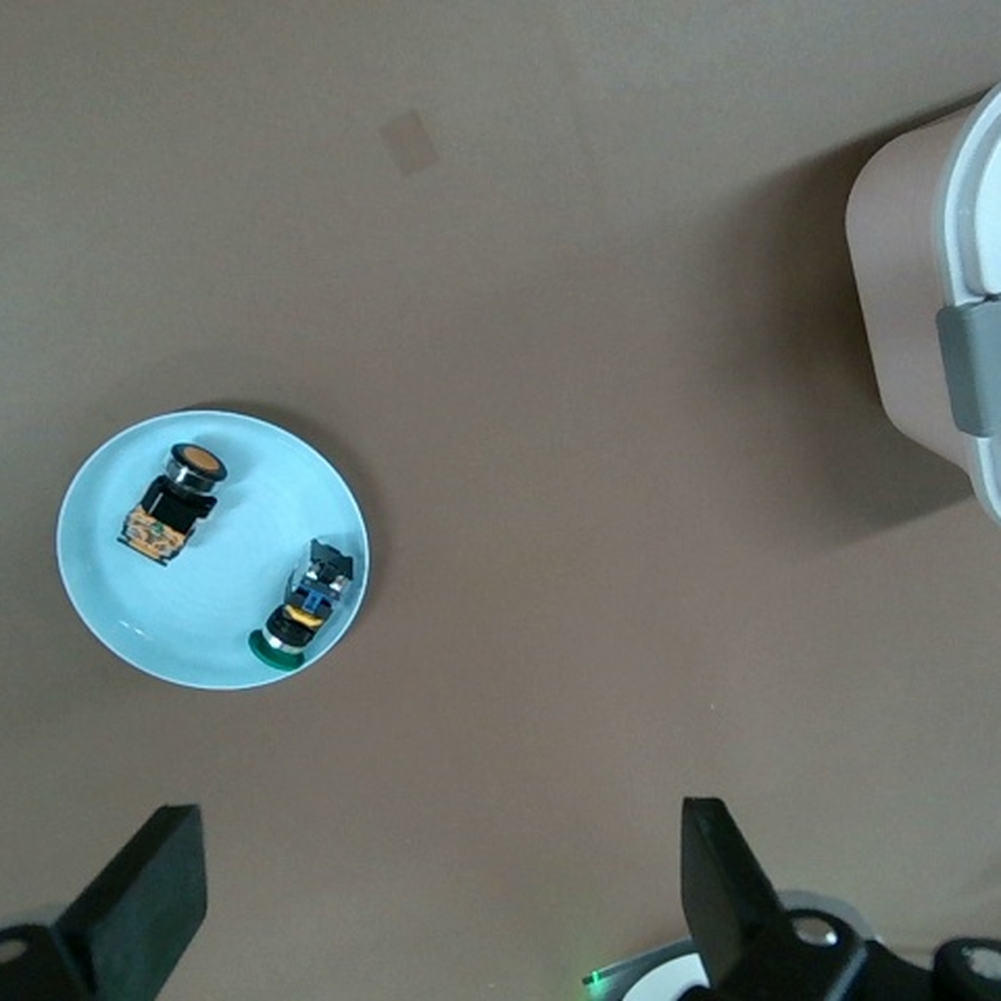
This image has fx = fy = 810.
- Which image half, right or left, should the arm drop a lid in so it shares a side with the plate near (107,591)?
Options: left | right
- left
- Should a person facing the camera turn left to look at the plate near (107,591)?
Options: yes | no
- no
